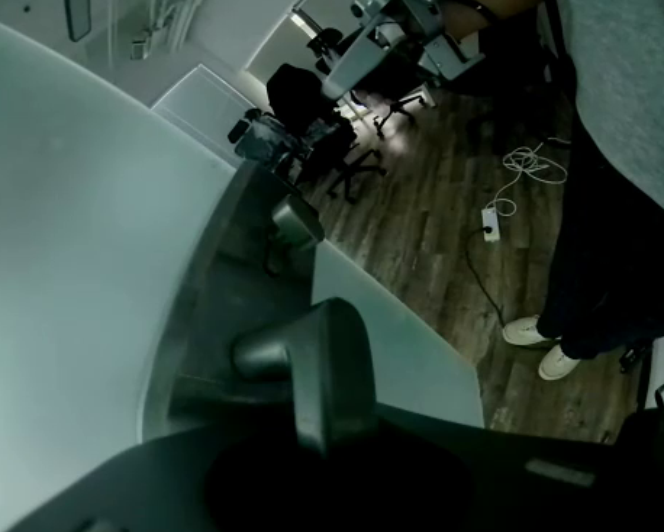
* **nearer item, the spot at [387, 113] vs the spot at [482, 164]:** The spot at [482, 164].
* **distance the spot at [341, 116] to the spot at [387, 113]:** 0.60 meters.
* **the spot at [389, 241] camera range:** 1.39 meters.
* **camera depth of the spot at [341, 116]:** 1.67 meters.
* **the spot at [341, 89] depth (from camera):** 0.21 meters.
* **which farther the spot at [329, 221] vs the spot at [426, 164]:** The spot at [329, 221].
